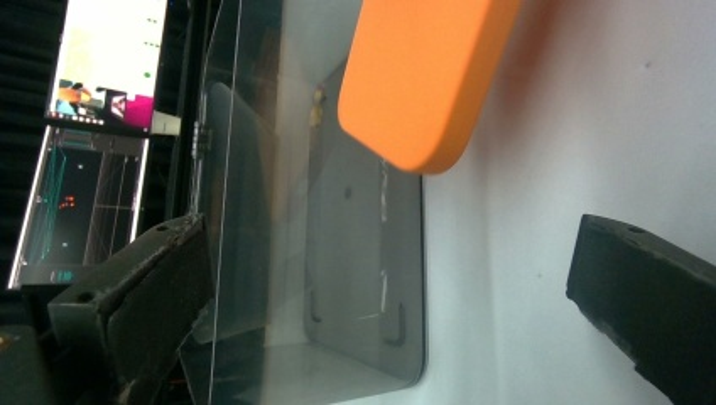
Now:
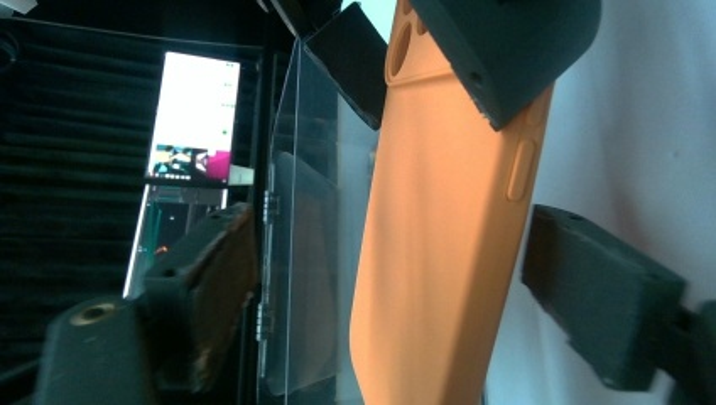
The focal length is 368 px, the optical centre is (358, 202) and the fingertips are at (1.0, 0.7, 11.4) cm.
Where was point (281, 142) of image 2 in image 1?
[215, 74]
